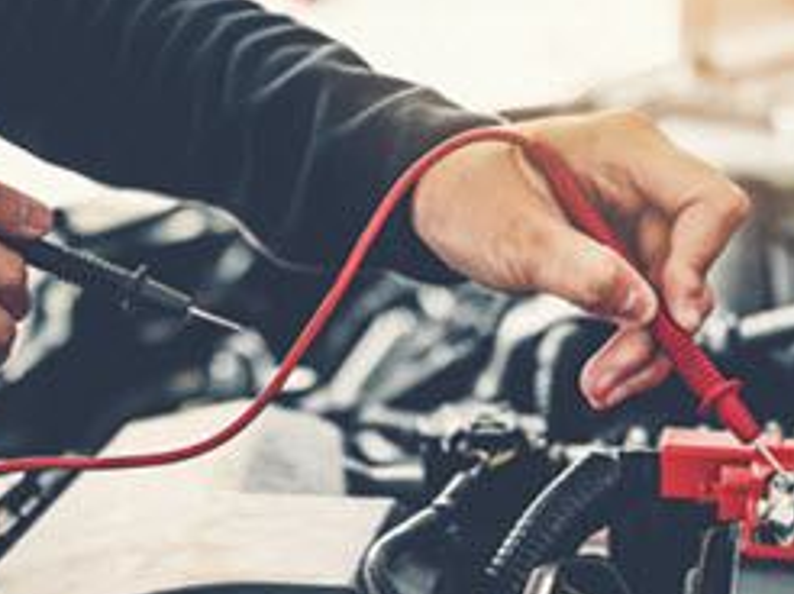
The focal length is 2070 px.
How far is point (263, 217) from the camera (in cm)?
82.0
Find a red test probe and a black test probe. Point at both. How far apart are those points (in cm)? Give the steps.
Red test probe: at (663, 327), depth ≈ 70.0 cm
Black test probe: at (111, 279), depth ≈ 69.7 cm
Gap across the image ≈ 18.7 cm
Depth gap = 70.0 - 69.7 = 0.3 cm
Total distance = √(gap across the image² + depth gap²) = √(18.7² + 0.3²) = 18.7 cm
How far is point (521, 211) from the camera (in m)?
0.720
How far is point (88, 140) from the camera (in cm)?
84.7
